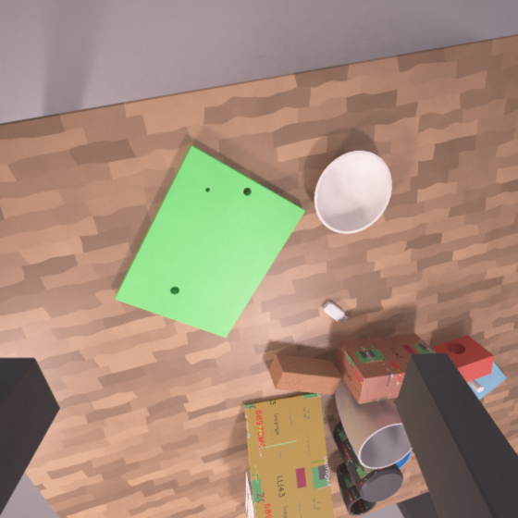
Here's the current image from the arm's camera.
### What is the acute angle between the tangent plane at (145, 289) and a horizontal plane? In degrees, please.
0°

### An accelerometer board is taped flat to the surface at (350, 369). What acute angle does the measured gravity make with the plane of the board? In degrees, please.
0°

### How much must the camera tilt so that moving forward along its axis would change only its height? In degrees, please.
28°

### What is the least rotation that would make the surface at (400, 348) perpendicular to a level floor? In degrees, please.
0°

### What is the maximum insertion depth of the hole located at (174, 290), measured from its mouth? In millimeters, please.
12 millimetres

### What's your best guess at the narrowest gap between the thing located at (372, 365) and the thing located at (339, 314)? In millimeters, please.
38 millimetres

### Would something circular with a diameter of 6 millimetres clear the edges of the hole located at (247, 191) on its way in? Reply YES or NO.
YES

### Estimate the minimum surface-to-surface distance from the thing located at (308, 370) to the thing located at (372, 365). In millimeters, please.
8 millimetres

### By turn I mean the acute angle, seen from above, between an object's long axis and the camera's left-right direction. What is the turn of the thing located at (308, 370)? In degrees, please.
19°

